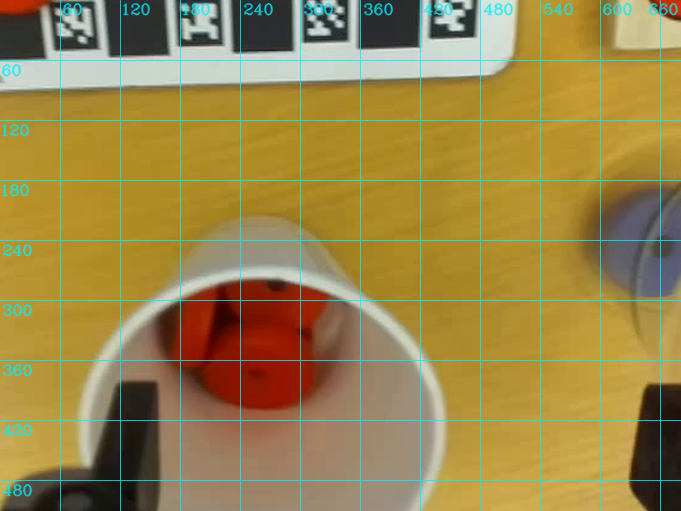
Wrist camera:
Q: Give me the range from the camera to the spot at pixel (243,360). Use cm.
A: 28.9
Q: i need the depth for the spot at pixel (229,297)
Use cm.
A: 28.9
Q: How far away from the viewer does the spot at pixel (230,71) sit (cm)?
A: 28.9
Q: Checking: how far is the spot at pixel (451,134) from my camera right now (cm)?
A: 30.9
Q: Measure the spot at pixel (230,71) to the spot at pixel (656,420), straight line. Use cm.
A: 18.1
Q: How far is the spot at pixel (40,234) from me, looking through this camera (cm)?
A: 30.5
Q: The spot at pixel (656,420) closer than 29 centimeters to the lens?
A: Yes
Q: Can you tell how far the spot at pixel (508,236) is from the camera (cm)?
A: 32.2
